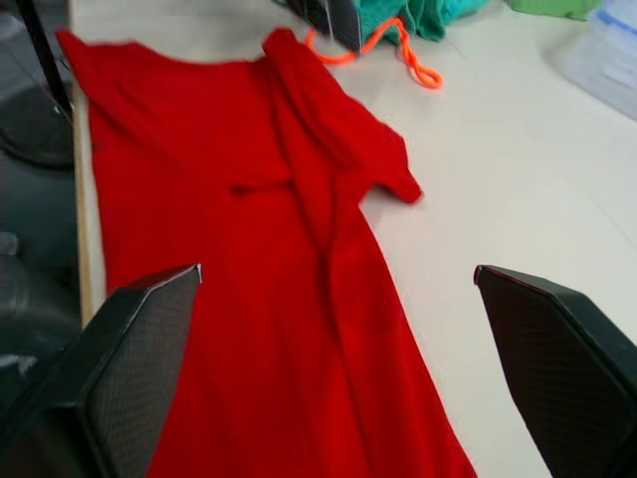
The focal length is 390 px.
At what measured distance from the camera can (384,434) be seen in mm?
179

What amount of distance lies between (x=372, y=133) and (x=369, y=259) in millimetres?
116

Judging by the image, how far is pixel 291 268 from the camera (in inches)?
8.80

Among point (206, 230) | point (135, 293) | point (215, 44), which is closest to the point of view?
point (135, 293)

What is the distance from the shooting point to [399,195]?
0.885 feet

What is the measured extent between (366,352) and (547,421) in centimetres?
13.2

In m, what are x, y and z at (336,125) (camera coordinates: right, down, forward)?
(0.014, -0.082, 0.290)

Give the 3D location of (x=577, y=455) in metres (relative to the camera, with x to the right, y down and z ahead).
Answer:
(0.044, 0.037, 0.065)

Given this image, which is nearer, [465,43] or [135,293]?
[135,293]

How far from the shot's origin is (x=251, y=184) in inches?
9.90

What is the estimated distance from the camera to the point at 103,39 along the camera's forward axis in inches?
12.49

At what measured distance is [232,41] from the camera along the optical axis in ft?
1.172

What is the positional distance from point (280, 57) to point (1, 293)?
1.114 feet

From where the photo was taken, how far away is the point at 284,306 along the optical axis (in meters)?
0.209

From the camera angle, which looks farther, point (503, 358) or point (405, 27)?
point (405, 27)

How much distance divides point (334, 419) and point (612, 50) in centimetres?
49.1

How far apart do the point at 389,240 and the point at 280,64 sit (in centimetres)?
17.3

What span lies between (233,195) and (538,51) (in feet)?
1.470

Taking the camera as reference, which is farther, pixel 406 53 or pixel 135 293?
pixel 406 53

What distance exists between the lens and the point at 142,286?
0.243 ft

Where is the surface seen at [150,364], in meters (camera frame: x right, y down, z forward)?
(-0.031, 0.024, 0.071)

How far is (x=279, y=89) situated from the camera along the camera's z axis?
308 millimetres

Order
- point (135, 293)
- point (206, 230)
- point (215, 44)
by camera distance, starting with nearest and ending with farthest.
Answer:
point (135, 293) < point (206, 230) < point (215, 44)
